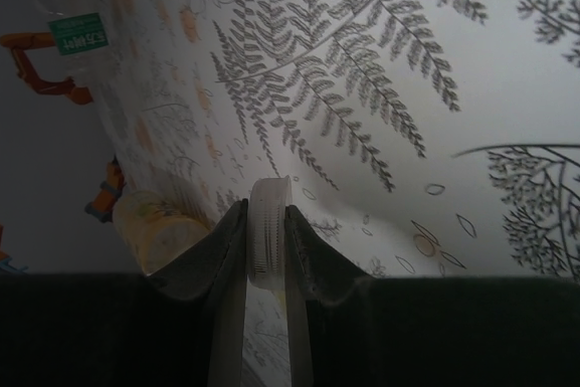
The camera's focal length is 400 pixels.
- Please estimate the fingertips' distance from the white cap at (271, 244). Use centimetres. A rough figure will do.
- 2 cm.
